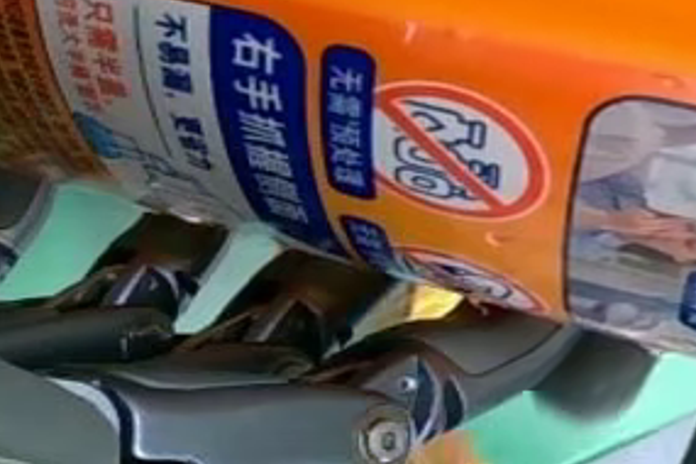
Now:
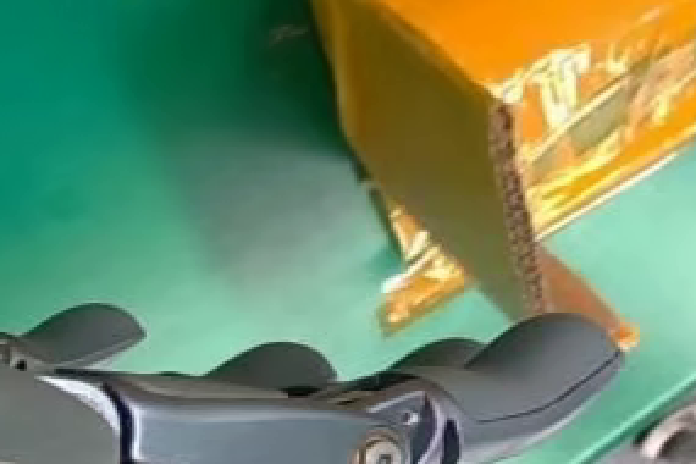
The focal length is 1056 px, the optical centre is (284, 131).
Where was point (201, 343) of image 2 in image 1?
hidden
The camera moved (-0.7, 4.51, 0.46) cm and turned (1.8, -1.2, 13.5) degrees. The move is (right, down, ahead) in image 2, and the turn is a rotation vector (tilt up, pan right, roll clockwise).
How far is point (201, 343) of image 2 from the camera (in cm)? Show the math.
In image 1: hidden, so can't triangulate
Estimated depth: about 33.3 cm
